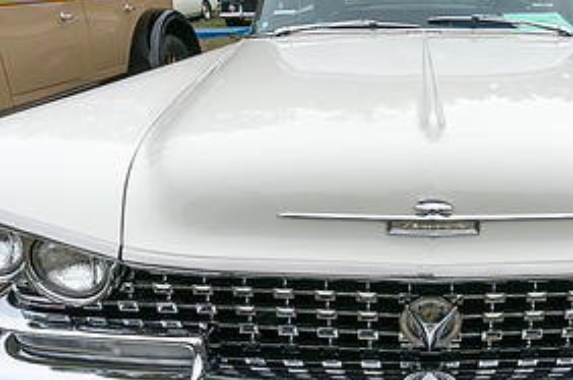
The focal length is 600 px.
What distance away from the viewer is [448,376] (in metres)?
1.43

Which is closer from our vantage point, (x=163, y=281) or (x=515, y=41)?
(x=163, y=281)

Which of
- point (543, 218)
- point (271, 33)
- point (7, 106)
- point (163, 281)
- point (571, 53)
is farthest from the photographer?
point (7, 106)

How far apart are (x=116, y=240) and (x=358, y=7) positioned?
1.83 metres

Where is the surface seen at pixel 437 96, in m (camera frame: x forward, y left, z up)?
(1.72, -0.45, 0.28)

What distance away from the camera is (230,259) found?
4.87 feet

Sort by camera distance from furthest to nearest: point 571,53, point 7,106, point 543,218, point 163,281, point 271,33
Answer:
point 7,106, point 271,33, point 571,53, point 163,281, point 543,218

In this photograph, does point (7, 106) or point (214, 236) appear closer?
point (214, 236)

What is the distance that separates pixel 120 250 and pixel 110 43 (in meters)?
4.34

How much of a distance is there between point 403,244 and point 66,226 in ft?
2.67

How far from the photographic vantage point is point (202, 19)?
54.3 ft

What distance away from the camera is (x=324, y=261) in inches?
56.0

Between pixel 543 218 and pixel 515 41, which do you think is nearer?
pixel 543 218

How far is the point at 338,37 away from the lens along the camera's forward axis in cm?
268

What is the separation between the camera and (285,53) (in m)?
2.49

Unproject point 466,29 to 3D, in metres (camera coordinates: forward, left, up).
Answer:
(2.61, -0.81, 0.72)

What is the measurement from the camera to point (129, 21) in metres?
5.81

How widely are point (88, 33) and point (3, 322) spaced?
154 inches

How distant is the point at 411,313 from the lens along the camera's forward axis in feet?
4.67

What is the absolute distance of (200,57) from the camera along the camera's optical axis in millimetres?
2971

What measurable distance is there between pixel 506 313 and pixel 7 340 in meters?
1.37

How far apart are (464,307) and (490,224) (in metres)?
0.23

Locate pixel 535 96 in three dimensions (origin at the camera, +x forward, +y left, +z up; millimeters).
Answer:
(1704, -750, 285)
